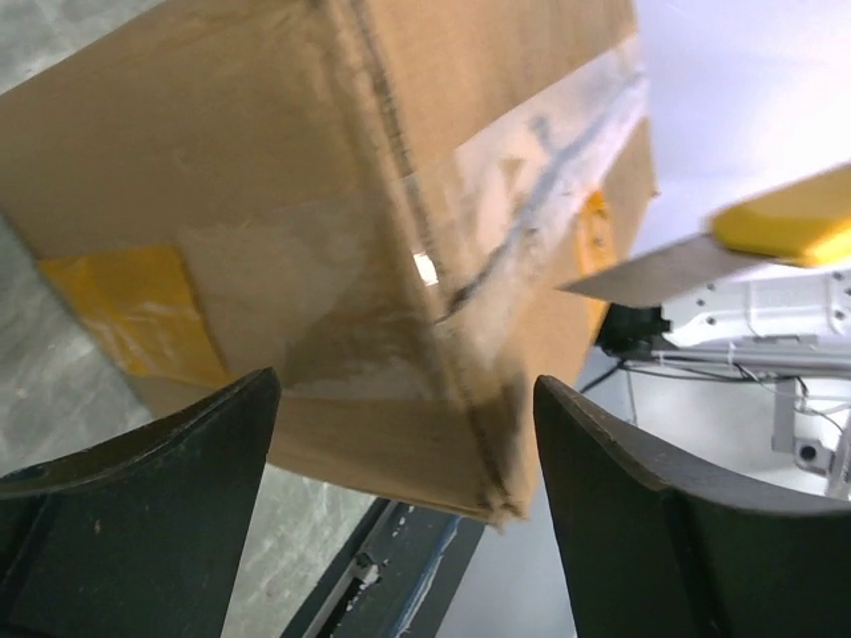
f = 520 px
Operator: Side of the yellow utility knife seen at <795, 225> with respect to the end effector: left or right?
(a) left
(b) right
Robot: b
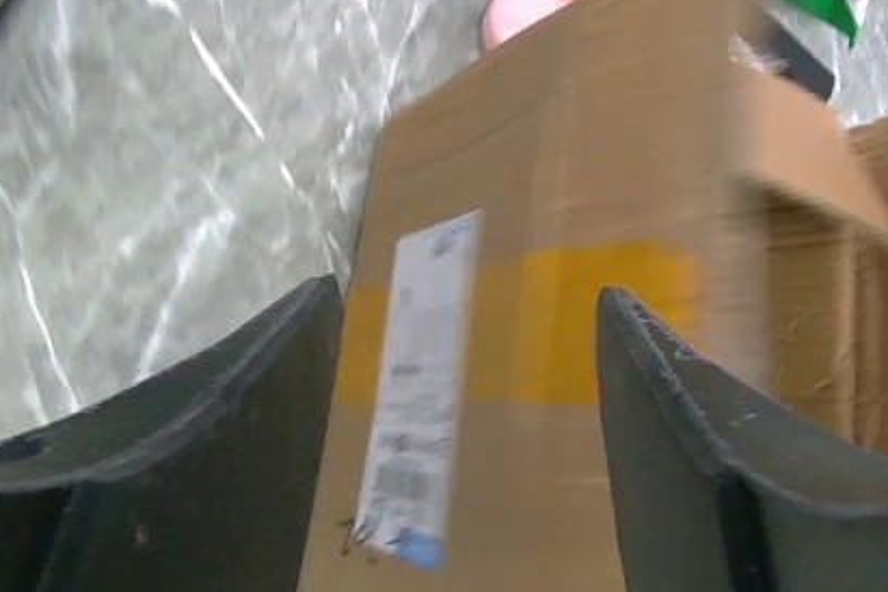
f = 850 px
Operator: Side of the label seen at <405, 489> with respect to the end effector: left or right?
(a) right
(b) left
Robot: b
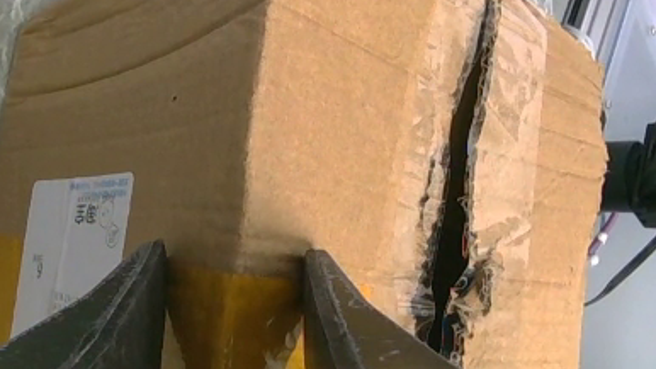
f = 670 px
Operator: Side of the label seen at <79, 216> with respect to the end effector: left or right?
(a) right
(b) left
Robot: b
